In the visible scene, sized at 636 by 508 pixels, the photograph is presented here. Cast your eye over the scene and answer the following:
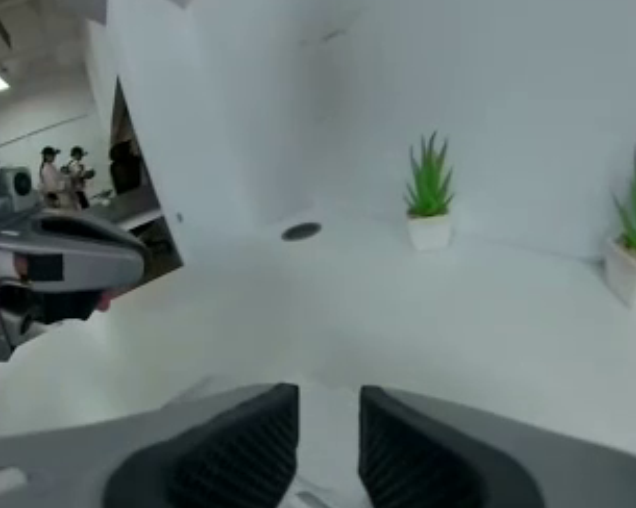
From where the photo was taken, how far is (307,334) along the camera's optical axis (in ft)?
0.954

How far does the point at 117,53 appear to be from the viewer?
0.770m

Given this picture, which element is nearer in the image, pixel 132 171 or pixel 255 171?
pixel 255 171

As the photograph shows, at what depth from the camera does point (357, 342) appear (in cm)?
26.5

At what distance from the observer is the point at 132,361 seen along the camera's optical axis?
0.302m

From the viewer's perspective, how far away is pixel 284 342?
11.32 inches

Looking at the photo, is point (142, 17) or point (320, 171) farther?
point (142, 17)

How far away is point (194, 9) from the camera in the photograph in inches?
26.71

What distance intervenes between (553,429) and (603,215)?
0.204 metres

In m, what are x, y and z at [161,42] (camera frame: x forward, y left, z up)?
(0.724, 0.448, 0.591)

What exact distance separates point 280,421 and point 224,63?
810 mm

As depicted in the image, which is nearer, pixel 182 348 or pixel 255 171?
pixel 182 348

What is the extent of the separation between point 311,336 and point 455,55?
322 millimetres

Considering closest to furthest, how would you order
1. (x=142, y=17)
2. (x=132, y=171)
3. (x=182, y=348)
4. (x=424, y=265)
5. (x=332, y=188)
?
(x=182, y=348), (x=424, y=265), (x=332, y=188), (x=142, y=17), (x=132, y=171)

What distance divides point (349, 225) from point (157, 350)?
0.325 metres

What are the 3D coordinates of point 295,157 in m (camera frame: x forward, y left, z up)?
(0.604, 0.046, 0.193)

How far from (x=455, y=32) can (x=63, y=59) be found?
19.780ft

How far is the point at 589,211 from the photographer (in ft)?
0.781

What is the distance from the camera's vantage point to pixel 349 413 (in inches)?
8.03

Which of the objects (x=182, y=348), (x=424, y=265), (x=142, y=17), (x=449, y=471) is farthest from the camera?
(x=142, y=17)

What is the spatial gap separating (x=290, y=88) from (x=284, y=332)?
431 millimetres

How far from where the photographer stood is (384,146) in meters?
0.412

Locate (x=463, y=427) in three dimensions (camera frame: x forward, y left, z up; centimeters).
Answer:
(7.4, -3.8, -4.7)
